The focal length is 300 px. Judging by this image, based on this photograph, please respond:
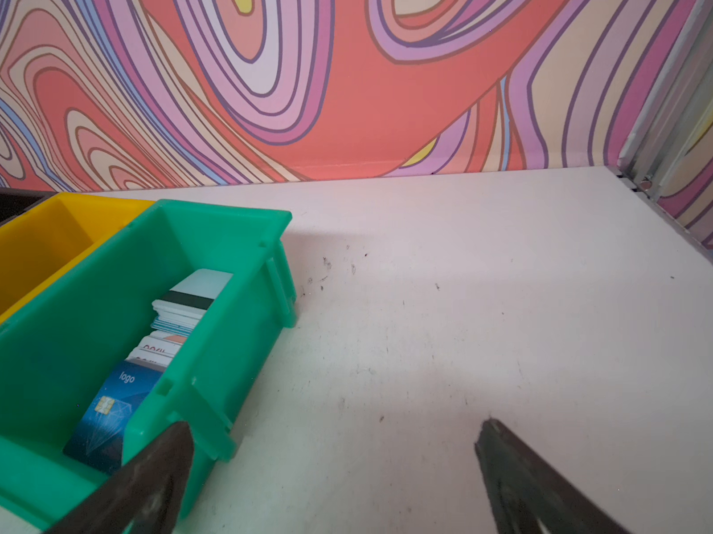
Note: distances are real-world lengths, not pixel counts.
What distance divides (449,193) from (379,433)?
0.873ft

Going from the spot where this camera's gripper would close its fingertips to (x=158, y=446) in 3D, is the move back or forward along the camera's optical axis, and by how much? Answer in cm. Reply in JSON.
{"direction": "back", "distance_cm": 1.8}

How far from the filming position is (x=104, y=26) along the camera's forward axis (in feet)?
1.165

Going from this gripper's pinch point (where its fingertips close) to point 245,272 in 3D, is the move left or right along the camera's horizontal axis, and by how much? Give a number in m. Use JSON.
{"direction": "left", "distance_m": 0.056}

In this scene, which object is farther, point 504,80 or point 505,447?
point 504,80

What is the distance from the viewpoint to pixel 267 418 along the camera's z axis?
0.611ft

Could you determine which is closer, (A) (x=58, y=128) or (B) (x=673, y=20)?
(B) (x=673, y=20)

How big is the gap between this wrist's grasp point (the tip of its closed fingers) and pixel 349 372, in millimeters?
113

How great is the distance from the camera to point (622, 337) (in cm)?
21.4

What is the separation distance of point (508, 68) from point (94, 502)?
452 millimetres

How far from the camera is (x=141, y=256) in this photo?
0.707 ft

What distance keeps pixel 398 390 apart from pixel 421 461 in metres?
0.039

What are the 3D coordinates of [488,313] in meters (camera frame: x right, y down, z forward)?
(0.099, 0.033, 0.235)

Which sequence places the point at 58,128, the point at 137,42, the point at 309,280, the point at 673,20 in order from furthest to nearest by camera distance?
the point at 58,128 > the point at 137,42 > the point at 673,20 > the point at 309,280

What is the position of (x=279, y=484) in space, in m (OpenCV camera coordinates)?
(-0.043, 0.111, 0.161)

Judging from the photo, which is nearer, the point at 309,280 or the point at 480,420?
the point at 480,420

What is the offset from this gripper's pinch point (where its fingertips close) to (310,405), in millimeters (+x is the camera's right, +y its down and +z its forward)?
(-22, 33, 97)

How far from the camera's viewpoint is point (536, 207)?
0.326 m

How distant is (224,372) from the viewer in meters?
0.161

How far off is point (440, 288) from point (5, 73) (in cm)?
65.5

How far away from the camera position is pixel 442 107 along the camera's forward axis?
1.249 ft

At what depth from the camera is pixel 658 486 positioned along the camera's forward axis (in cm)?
15.6

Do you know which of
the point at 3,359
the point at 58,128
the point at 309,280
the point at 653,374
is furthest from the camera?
the point at 58,128

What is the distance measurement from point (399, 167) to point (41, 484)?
0.430 m

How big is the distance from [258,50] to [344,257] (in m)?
0.271

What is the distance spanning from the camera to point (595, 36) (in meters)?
0.332

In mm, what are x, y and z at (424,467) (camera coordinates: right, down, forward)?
(36, 101, 164)
